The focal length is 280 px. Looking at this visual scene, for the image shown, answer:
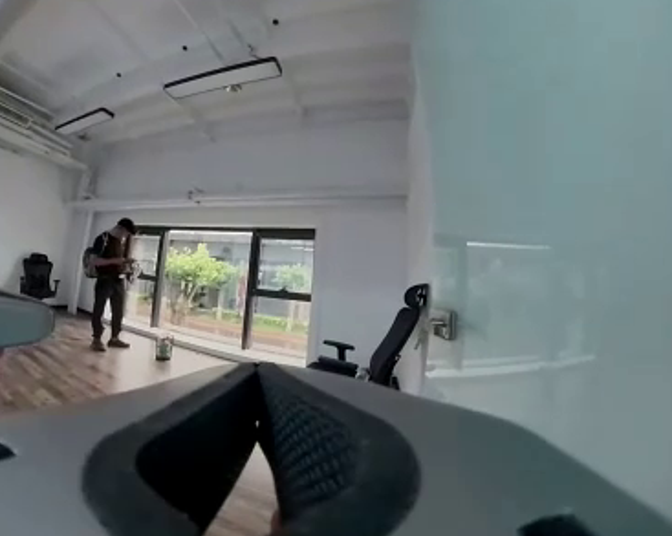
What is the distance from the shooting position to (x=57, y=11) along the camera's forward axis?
105.3cm

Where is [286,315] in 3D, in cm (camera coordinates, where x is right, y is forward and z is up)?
(-64.8, 372.1, -65.6)

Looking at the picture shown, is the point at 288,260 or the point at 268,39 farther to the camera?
the point at 288,260

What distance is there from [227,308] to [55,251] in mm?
3642

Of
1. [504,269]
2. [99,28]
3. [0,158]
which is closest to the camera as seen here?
[504,269]

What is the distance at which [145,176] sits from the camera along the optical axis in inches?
144.86

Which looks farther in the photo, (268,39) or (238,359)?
(238,359)

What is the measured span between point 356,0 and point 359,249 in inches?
100.52

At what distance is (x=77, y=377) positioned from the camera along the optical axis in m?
1.727

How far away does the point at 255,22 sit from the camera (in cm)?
194.1

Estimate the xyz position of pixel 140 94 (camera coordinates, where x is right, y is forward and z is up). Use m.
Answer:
(-2.243, 2.318, 2.092)

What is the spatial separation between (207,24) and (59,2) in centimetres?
158.3

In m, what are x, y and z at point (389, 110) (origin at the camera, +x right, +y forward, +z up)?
(0.753, 3.213, 1.926)

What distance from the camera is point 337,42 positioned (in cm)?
210.0

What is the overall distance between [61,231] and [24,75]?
2.989 meters

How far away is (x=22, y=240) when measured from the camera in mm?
2726

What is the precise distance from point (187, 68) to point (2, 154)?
3860mm

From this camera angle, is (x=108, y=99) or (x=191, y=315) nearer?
(x=108, y=99)

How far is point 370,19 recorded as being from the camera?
199.9 cm

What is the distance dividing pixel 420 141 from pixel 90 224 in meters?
5.500

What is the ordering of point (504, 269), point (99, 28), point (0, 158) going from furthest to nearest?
point (0, 158) > point (99, 28) > point (504, 269)

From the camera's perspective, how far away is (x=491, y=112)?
1.616ft

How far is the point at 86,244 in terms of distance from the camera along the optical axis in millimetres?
3741
